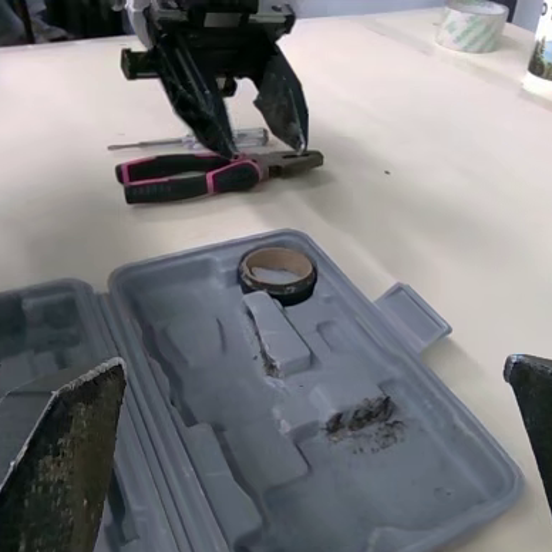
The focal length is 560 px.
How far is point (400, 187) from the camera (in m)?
0.423
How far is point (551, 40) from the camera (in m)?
0.555
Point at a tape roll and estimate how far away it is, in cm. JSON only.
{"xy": [473, 24], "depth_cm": 66.2}
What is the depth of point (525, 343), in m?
0.295
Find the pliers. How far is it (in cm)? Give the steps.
Location: (175, 177)
Opposite edges: (125, 184), (322, 156)
Size in pixels = √((322 − 125)² + (184 − 156)²) = 199 px
Real size ≈ 15.1 cm
Depth = focal length × real size / size in pixels = 560 × 15.1 / 199 = 42.5 cm
